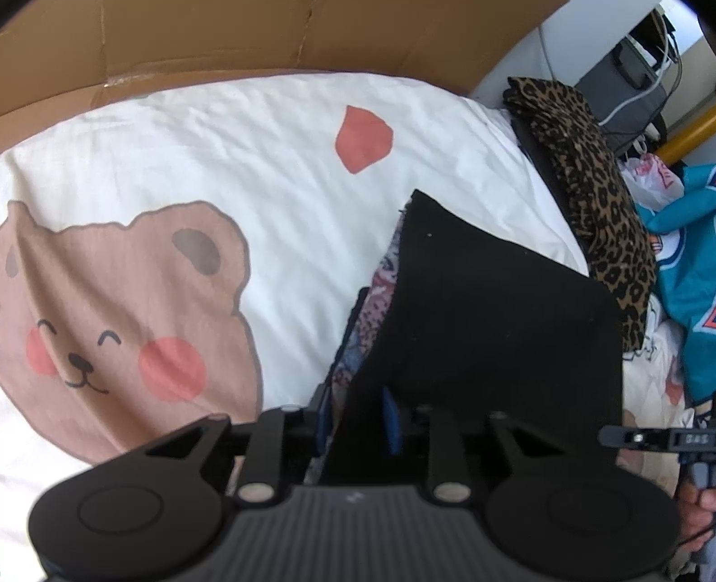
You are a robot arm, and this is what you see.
**Question:** is the leopard-print garment at (597,200) more distant from the lens than the white bedsheet at (267,155)
A. Yes
B. No
**Answer:** A.

**Question:** Tell which is farther away: point (485,142) or the smiling bear at (118,322).
A. the smiling bear at (118,322)
B. point (485,142)
**Answer:** B.

**Question:** what depth is point (518,71) at
A. 317 mm
B. 509 mm
**Answer:** A.

